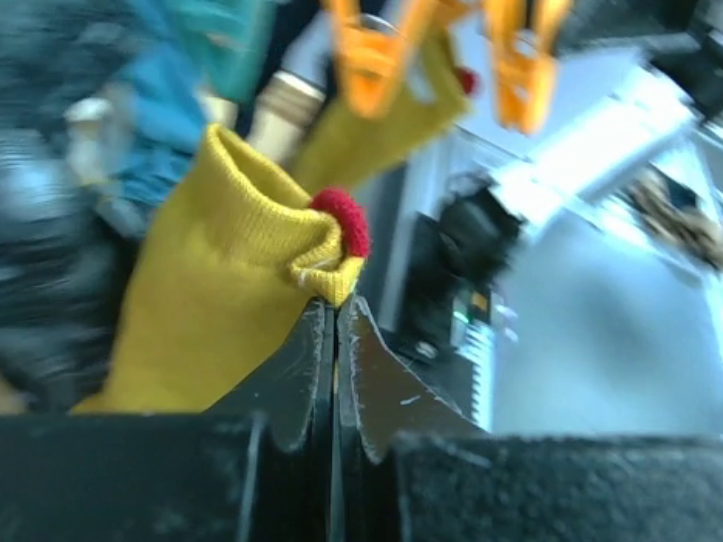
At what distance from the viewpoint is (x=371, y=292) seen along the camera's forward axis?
0.656 metres

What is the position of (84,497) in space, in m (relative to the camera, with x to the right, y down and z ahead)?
(-0.015, 0.012, 0.032)

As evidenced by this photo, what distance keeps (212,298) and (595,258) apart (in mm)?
806

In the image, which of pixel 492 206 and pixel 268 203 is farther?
pixel 492 206

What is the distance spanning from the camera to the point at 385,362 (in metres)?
0.102

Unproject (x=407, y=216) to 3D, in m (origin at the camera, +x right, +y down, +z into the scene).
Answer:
(0.056, -0.067, 0.747)

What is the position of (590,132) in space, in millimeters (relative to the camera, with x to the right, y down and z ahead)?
(215, -131, 568)

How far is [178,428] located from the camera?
1.34 inches

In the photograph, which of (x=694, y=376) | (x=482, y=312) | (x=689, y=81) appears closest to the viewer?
(x=689, y=81)

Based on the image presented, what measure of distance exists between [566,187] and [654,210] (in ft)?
1.719

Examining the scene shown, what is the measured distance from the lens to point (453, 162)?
33.47 inches

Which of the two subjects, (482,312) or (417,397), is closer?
(417,397)

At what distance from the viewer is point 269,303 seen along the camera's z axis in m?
0.158

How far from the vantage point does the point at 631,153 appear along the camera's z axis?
55.9 cm

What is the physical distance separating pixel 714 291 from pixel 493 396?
1.752 feet

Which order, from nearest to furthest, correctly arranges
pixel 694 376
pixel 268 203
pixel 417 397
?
1. pixel 417 397
2. pixel 268 203
3. pixel 694 376

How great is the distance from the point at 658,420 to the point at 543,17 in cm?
67.0

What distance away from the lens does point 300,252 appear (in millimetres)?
149

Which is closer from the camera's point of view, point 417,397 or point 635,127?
point 417,397

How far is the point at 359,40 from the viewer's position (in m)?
0.197

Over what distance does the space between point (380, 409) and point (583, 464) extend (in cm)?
4.9

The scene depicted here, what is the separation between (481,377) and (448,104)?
1.344ft

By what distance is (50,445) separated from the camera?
0.033 meters
